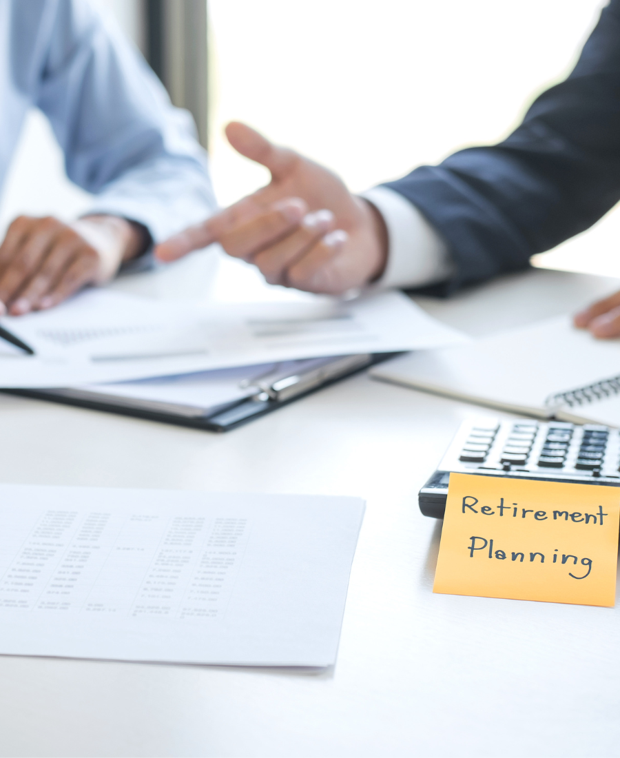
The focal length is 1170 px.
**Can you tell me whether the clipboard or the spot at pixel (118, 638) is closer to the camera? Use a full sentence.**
The clipboard and the spot at pixel (118, 638) differ in depth, and the closer of them is the spot at pixel (118, 638).

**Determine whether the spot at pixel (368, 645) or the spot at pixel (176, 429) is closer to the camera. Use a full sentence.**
Checking the spot at pixel (368, 645) against the spot at pixel (176, 429), the one with less depth is the spot at pixel (368, 645).

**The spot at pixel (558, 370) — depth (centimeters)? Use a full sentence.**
The camera is separated from the spot at pixel (558, 370) by 90.1 centimeters.

